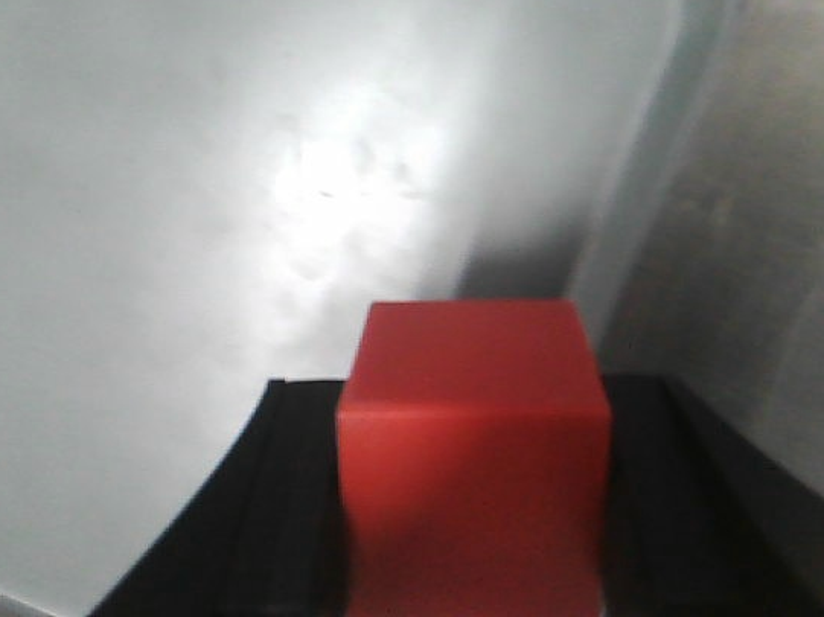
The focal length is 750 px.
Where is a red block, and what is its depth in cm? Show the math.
Position in the image: (475, 410)
Opposite edges: (340, 458), (606, 458)
Span in the image = 606 - 340 = 266 px
Real span ≈ 3.3 cm
Depth = focal length · real span / span in the image = 750 · 3.3 / 266 = 9.3 cm
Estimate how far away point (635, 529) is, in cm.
8.3
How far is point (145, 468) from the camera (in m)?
0.209
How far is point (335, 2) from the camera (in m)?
0.195
